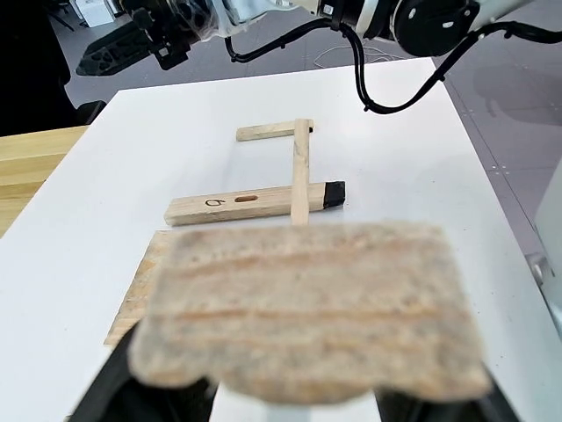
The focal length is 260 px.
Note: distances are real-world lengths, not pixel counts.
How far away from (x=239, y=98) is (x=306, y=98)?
13.6cm

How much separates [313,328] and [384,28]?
0.973 feet

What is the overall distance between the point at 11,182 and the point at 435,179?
28.59 inches

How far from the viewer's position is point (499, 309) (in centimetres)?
25.2

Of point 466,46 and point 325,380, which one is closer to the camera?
point 325,380

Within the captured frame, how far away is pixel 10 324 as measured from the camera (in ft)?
1.005

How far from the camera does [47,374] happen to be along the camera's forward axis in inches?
10.68

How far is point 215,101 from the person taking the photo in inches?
21.15

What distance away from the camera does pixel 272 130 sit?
44.6 centimetres

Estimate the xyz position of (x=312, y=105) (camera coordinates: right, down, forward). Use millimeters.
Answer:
(42, -234, 491)

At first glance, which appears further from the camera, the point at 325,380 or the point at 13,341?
the point at 13,341

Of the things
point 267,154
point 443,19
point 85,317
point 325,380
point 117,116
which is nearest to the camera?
point 325,380

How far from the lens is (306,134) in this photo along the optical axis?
437 mm

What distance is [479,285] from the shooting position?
266 millimetres

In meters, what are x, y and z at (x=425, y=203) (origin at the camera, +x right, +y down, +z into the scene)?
(0.169, -0.035, 0.332)

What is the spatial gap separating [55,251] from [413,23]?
492 mm

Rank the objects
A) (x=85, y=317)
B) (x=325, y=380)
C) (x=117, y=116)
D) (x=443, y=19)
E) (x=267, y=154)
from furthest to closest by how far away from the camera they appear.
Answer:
(x=117, y=116) → (x=267, y=154) → (x=85, y=317) → (x=443, y=19) → (x=325, y=380)

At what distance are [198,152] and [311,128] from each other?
0.194m

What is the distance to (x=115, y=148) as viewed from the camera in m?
0.485

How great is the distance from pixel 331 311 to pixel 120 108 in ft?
2.259

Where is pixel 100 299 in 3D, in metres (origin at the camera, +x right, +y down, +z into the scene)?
(-0.222, 0.079, 0.313)

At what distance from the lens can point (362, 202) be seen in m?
0.346
